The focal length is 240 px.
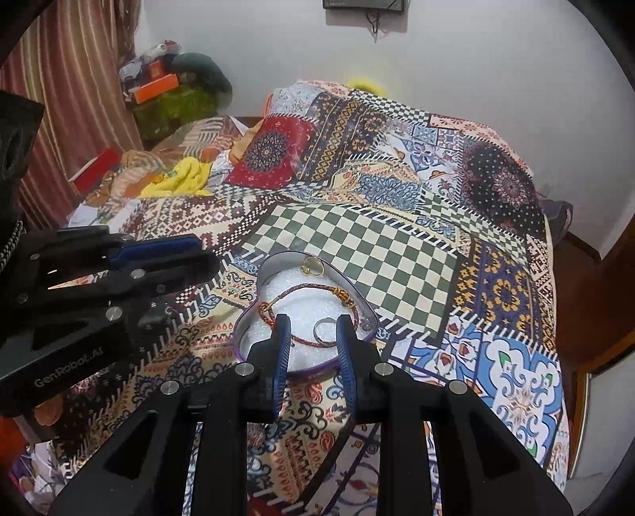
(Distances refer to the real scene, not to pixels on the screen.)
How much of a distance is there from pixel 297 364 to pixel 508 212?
0.529 meters

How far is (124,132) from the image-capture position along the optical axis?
46.34 inches

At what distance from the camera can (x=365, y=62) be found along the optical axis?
36.37 inches

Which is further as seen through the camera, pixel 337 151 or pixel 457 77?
pixel 457 77

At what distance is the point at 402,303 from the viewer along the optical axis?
20.4cm

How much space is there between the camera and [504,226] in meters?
0.387

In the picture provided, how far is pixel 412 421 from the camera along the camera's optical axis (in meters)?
0.054

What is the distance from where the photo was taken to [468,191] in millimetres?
419

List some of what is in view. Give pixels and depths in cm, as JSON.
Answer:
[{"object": "box", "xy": [254, 314], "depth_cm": 16.6}]

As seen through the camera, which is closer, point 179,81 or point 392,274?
point 392,274

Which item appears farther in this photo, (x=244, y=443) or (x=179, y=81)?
(x=179, y=81)

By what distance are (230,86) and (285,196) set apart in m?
1.540

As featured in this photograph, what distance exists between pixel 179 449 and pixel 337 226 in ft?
0.756

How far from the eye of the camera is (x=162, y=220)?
0.891 ft

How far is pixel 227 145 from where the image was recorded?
82.9cm

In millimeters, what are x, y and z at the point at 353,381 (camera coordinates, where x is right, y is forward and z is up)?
(15, 75, -40)

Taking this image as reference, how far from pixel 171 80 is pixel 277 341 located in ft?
5.219

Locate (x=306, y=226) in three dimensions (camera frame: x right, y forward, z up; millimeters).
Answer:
(-3, 249, 36)
